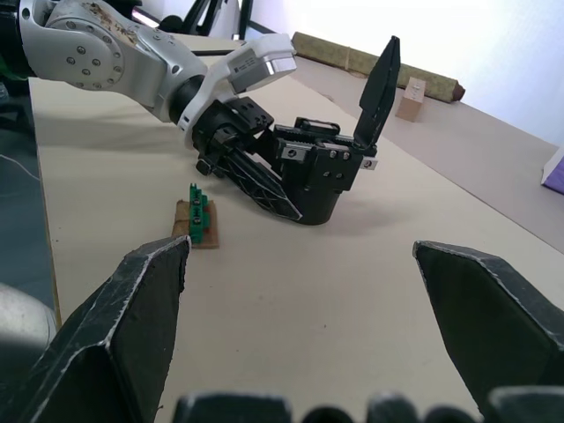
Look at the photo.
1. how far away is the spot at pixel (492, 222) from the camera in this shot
~334 mm
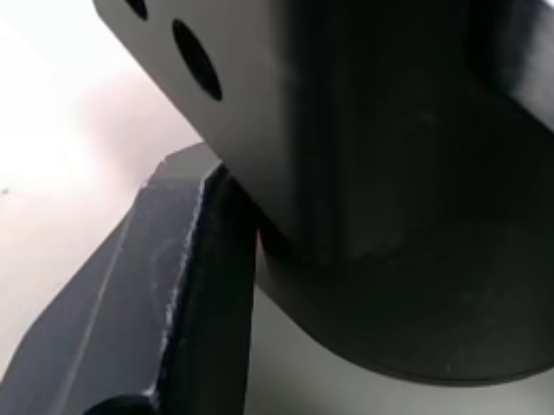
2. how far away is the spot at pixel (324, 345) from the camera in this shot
~98 mm
